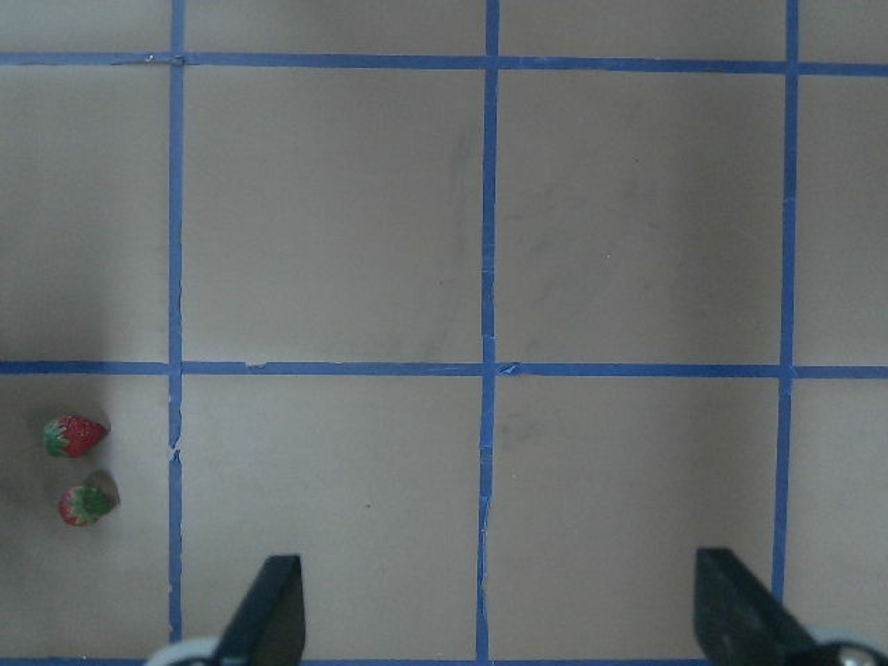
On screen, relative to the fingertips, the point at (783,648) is lower.
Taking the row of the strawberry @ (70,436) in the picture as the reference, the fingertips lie below it.
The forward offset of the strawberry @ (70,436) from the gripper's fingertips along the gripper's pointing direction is 31cm.
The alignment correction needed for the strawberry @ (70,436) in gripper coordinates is 29cm left and 5cm down.
